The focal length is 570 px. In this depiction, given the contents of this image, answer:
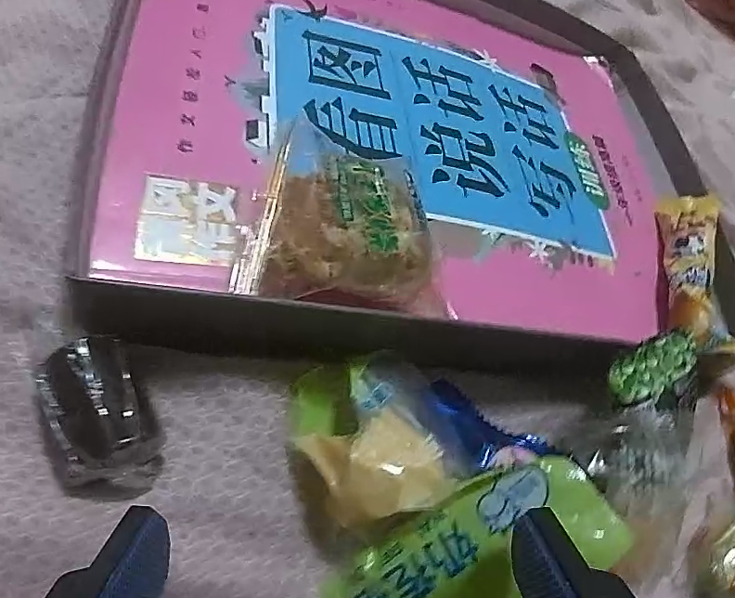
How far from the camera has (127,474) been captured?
12.3cm

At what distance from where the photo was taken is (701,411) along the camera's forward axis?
0.238 metres

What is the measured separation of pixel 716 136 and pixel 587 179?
7.61 inches

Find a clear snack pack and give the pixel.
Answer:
[349,232]

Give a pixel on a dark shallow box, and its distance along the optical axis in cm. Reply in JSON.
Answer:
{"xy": [321, 316], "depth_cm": 14.2}

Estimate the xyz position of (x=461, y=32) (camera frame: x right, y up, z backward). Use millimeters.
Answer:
(53, 152, -297)

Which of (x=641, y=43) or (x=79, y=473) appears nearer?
(x=79, y=473)

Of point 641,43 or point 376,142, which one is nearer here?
point 376,142

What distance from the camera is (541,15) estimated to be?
0.316 metres

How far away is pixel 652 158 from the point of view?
12.43 inches

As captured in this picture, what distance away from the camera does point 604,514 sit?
12.4cm

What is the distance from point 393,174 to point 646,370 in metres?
0.111

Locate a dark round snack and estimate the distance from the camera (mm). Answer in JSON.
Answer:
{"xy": [98, 418], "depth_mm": 114}

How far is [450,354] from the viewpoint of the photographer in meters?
0.173

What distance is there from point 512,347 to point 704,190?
0.673 ft

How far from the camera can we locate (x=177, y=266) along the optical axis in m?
0.160

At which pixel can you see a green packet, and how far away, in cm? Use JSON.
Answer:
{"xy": [451, 585], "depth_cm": 12.6}

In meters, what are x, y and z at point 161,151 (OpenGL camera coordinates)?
(-0.067, 0.050, -0.176)

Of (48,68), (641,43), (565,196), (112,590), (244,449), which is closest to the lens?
(112,590)

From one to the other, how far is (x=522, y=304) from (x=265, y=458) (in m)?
0.118

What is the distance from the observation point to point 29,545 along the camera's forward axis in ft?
0.343
